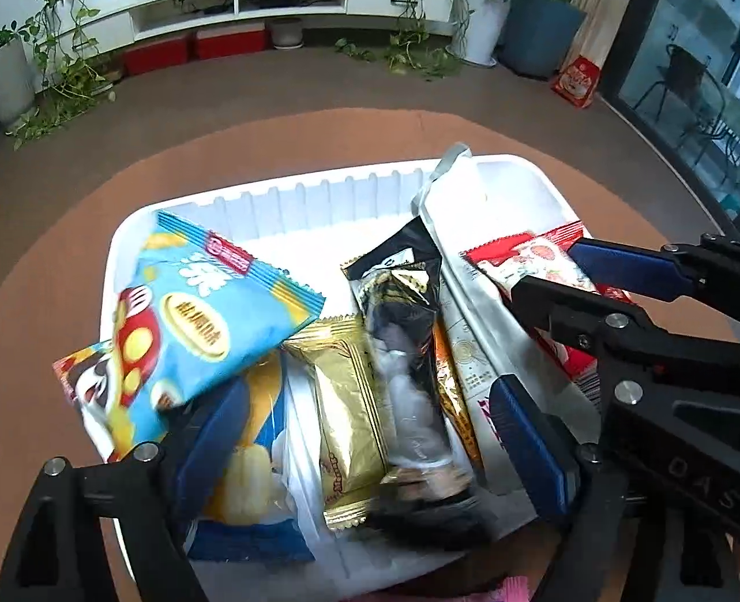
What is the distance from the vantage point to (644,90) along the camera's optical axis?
160.8 cm

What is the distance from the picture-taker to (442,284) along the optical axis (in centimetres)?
15.9

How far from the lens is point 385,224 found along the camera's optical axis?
223 millimetres

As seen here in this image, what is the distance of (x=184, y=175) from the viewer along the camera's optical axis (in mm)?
237

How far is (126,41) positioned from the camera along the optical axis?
106.4cm

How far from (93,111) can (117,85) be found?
11.33 inches

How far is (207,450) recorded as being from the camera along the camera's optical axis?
7.6 centimetres

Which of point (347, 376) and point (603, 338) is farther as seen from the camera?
point (347, 376)

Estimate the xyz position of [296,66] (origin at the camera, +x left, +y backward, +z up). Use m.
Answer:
(0.337, -1.354, 1.068)

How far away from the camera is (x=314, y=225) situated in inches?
8.52

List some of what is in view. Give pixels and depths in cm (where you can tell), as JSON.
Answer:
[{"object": "gold packet", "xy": [345, 405], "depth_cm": 13.8}, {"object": "table", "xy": [34, 318]}, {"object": "blue packet", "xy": [195, 307], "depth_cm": 10.2}, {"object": "black packet", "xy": [400, 336], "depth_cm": 15.2}, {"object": "long silver-white packet", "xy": [461, 261], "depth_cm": 15.2}, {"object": "white strawberry-print packet", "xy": [530, 261], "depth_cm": 14.4}]

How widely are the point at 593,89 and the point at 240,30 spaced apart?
6.548 feet

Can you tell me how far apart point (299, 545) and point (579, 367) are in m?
0.12

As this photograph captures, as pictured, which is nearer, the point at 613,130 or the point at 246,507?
the point at 246,507

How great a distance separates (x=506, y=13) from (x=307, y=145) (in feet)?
6.67

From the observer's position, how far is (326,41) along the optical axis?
1.57 meters

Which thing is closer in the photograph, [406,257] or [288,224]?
[406,257]

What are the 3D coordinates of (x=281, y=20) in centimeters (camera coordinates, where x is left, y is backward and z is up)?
(46.0, -137.6, 143.1)
